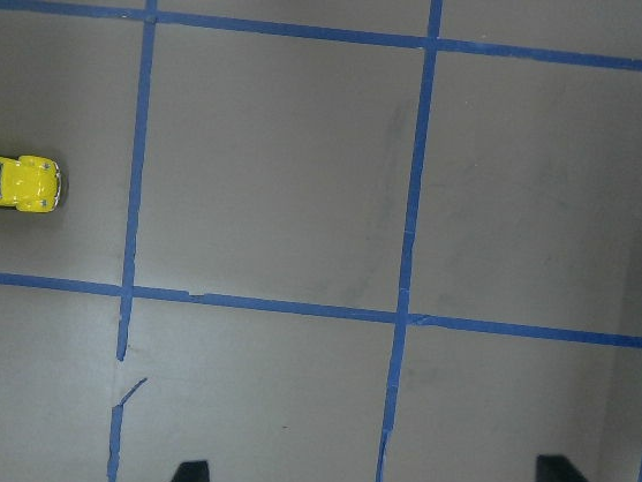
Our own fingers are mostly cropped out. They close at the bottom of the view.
Shift needed to aim at the yellow beetle car, excluding any forward motion?
A. right 268 millimeters, then down 103 millimeters B. right 268 millimeters, then up 103 millimeters C. left 268 millimeters, then up 103 millimeters D. left 268 millimeters, then down 103 millimeters
C
Along the tool's pointing axis, how far past the tip is the yellow beetle car?
A. 116 millimeters B. 186 millimeters C. 298 millimeters
C
